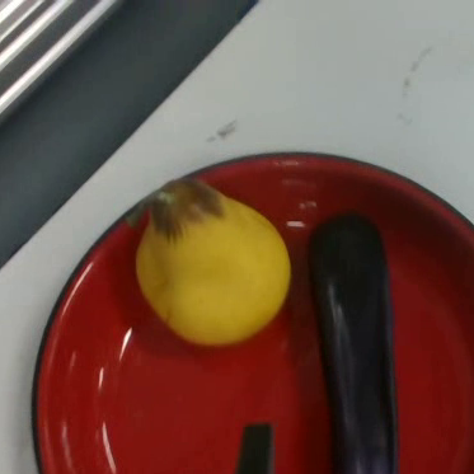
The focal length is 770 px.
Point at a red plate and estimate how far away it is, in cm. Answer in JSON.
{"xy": [455, 306], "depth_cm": 39.4}
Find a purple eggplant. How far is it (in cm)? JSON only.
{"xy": [356, 369], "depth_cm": 36.8}
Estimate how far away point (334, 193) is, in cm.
40.7
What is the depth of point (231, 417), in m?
0.39
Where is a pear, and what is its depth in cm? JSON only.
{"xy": [216, 267], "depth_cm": 36.0}
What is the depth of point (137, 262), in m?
0.38
